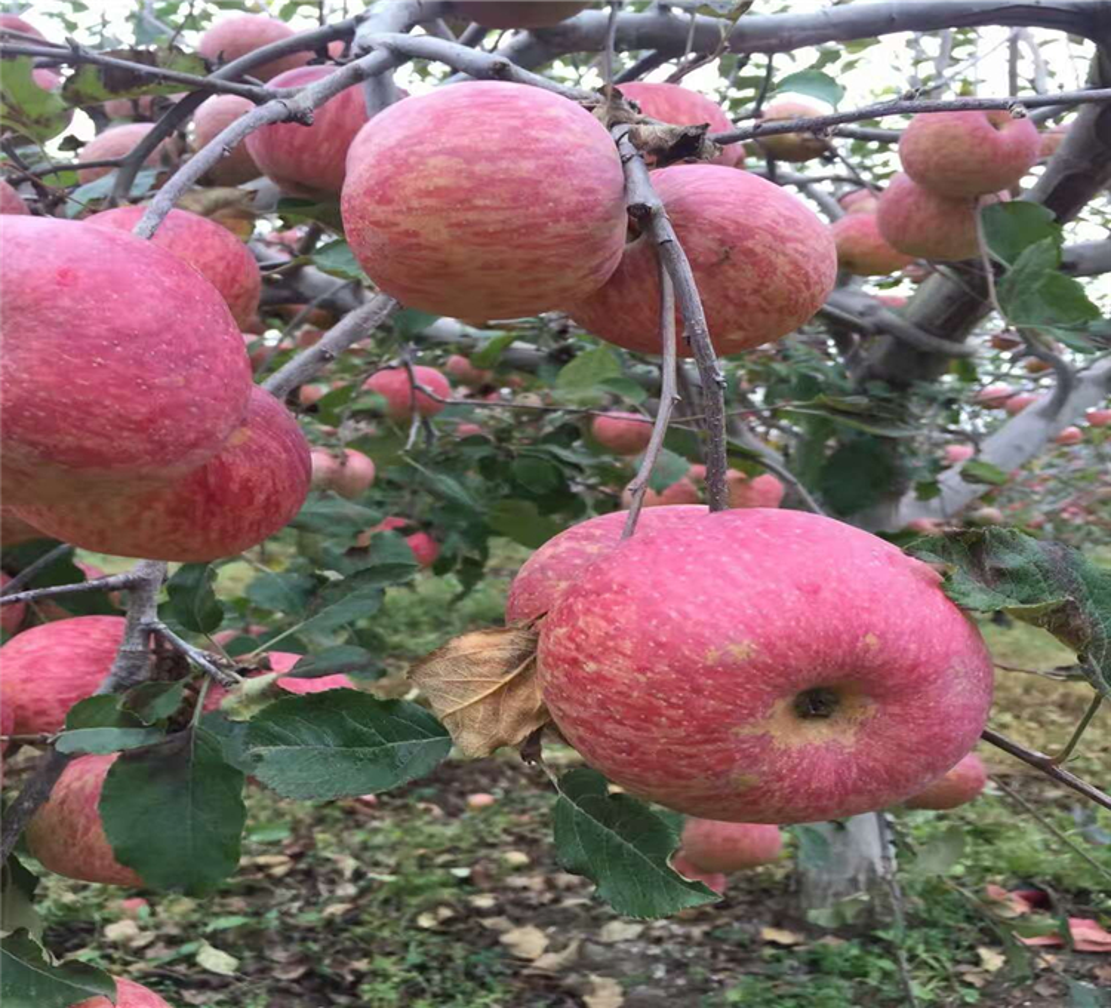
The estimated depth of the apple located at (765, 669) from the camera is 33.3 cm.
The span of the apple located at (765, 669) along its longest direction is 9.2 cm.
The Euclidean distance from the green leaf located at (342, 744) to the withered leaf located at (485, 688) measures 3.9 cm.
